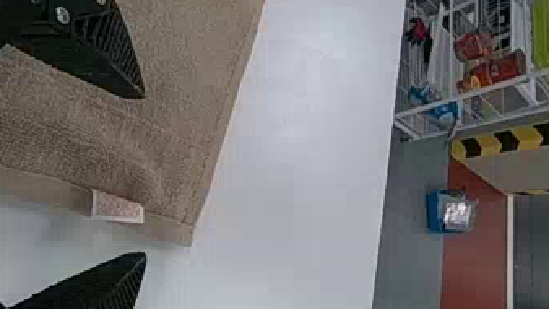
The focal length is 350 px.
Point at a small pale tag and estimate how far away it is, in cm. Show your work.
Position in the image: (112, 208)
Opposite edges: (93, 204), (143, 210)
Size in the image = √((143 − 93)² + (210 − 204)²) = 50 px
True size ≈ 2.8 cm
Distance from the camera = focal length × true size ÷ size in the image = 350 × 2.8 ÷ 50 = 19.6 cm
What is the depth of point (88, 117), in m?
0.204
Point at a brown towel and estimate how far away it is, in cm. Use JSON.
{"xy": [80, 140], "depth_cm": 19.8}
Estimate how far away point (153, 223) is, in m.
0.221
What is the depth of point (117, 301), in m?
0.149
